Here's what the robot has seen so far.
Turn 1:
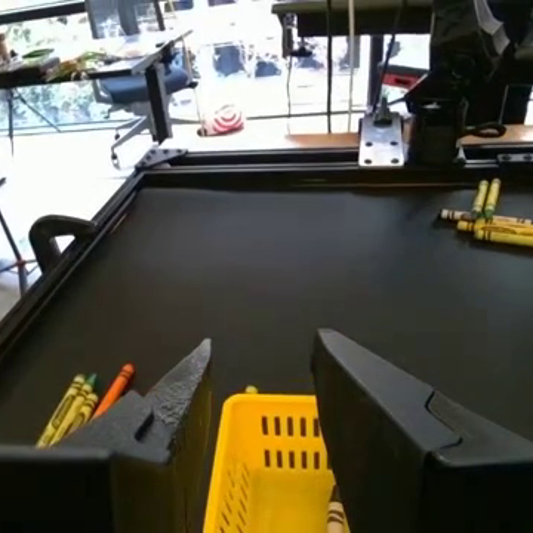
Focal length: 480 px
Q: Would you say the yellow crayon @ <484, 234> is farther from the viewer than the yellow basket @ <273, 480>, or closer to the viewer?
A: Farther
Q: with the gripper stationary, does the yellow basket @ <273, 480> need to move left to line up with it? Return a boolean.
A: True
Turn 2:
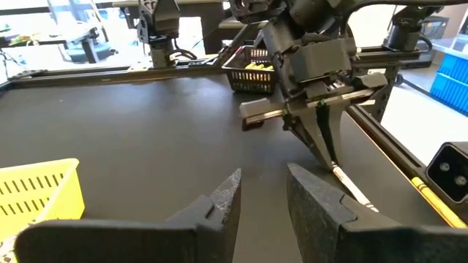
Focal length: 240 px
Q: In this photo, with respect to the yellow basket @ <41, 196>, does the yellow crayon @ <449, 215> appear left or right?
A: Right
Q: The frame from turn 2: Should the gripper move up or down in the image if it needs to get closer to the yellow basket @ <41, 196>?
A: Down
